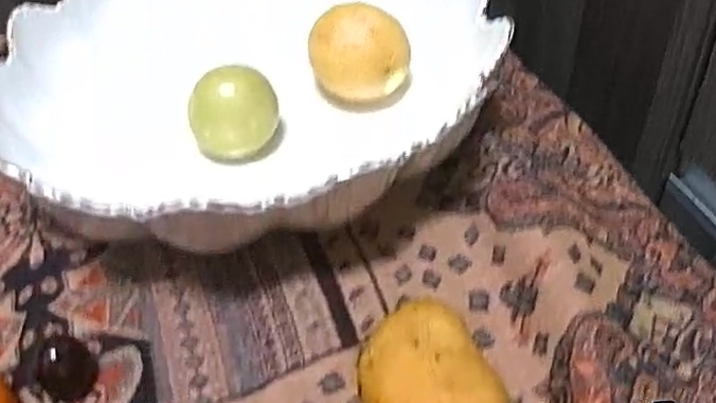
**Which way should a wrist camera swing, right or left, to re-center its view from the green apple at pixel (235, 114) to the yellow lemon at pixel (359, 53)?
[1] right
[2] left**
1

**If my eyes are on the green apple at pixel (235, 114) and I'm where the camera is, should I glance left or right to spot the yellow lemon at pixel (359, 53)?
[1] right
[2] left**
1

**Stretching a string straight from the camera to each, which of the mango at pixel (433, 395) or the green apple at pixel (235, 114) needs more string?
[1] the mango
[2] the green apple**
2

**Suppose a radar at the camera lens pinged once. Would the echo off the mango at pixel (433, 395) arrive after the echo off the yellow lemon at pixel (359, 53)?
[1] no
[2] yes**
1

